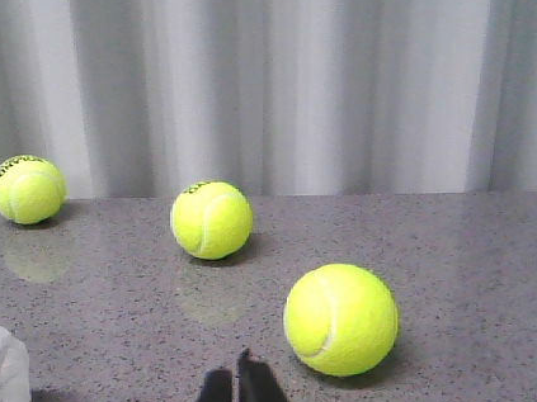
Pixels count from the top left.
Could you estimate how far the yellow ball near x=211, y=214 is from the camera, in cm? 50.2 centimeters.
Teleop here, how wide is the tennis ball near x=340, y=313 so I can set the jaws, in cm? 6.7 centimeters.
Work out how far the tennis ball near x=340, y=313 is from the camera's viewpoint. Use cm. 35.2 centimeters.
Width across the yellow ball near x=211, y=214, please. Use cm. 6.8 centimeters.
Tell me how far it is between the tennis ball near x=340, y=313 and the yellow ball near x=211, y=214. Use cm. 18.0 centimeters.
